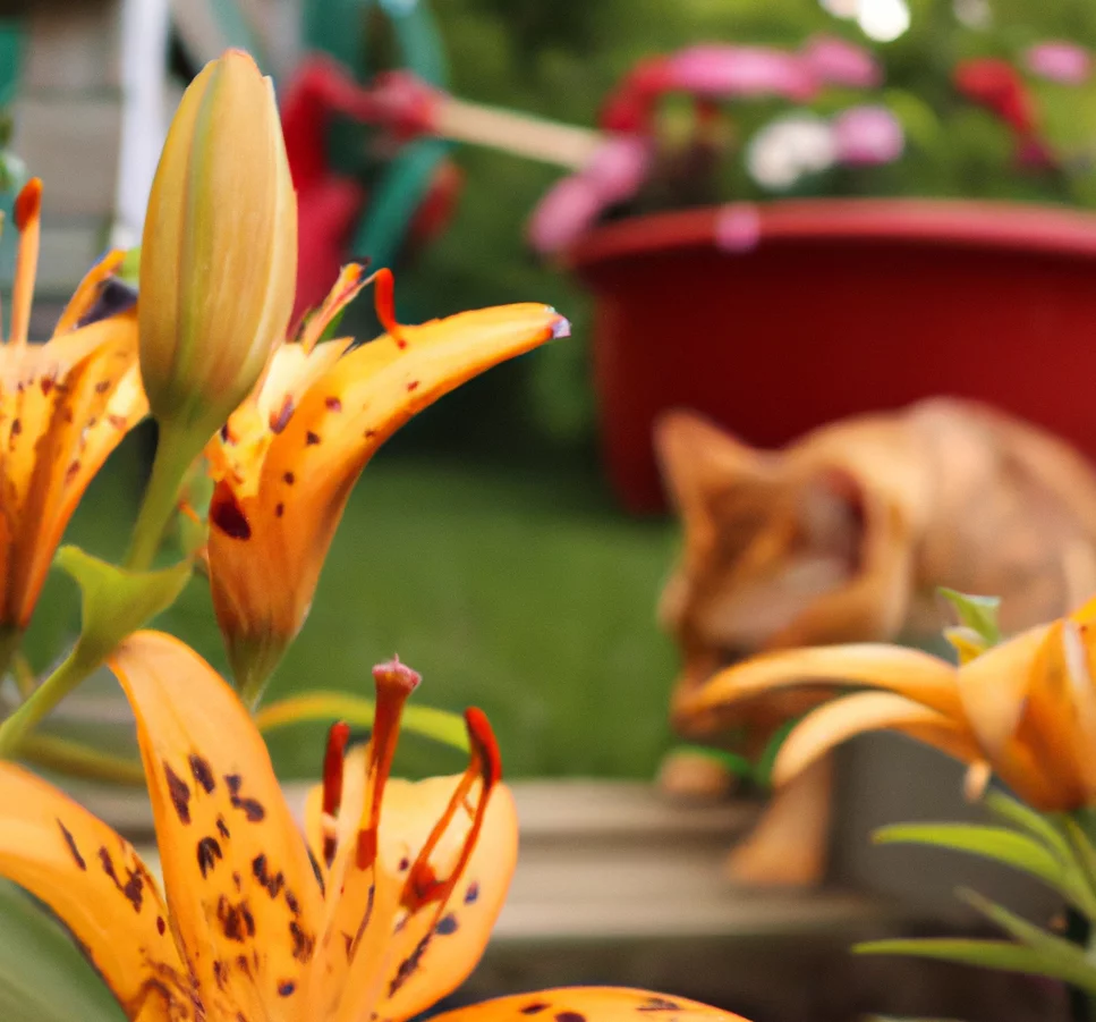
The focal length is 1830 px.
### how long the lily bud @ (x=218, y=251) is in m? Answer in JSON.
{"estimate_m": 0.070}

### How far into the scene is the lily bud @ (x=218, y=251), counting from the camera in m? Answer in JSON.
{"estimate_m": 0.327}

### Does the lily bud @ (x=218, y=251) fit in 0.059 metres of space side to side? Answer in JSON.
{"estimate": true}

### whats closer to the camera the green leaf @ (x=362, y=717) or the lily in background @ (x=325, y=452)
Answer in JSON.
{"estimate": "lily in background"}

